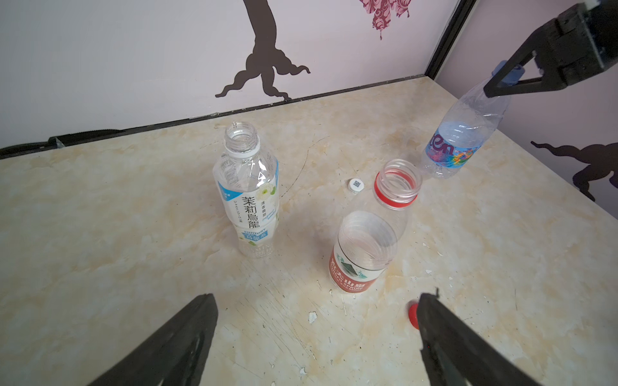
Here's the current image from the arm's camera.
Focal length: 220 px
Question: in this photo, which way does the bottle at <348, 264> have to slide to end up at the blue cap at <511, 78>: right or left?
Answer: Right.

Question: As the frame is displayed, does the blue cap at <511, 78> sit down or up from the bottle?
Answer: Up.

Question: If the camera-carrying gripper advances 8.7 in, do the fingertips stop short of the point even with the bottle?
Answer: No.

